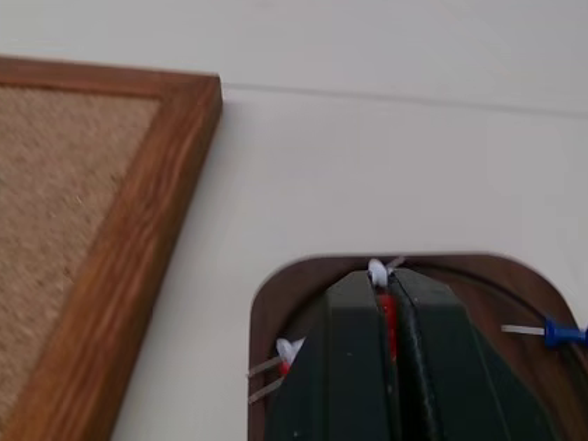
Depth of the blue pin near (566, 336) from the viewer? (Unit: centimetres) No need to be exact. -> 15 cm
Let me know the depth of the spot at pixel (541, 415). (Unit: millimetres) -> 61 mm
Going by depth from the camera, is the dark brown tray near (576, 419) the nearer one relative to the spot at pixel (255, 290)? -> yes
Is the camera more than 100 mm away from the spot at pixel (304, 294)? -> yes
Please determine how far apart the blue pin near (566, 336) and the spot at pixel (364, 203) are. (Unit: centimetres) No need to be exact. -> 8 cm
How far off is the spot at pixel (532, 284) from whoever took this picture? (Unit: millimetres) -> 170 mm
